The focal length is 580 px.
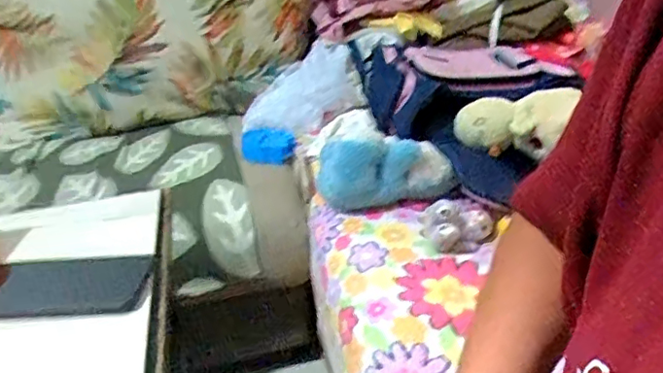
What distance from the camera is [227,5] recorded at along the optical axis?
1.219 metres

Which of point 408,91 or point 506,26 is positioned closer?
point 408,91

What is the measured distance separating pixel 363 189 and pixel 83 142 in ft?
2.366

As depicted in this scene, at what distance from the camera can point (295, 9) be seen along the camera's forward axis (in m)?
1.342

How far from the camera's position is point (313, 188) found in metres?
0.972

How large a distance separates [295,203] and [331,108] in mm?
220

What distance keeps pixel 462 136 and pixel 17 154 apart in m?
0.923

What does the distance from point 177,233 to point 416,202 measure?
38.6 centimetres

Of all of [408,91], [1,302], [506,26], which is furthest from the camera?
[506,26]

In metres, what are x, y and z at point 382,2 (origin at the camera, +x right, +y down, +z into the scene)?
(0.117, -0.422, 1.325)

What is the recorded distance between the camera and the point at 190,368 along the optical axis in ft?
3.478

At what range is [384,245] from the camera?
32.00 inches

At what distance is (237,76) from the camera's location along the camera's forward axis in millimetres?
1293

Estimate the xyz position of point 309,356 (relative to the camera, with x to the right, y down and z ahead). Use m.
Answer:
(-0.045, 0.351, 1.190)

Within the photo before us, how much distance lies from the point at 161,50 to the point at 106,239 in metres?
0.642

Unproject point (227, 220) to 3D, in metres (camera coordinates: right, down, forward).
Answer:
(-0.177, 0.059, 0.986)

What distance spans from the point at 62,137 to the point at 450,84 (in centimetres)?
84.0

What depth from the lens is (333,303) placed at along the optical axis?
80.3cm

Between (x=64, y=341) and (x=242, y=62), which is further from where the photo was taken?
(x=242, y=62)

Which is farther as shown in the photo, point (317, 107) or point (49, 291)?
point (317, 107)

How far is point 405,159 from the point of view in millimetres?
862

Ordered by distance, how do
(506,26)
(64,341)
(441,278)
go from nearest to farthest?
(64,341) → (441,278) → (506,26)

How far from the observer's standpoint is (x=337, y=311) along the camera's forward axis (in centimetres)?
78.3
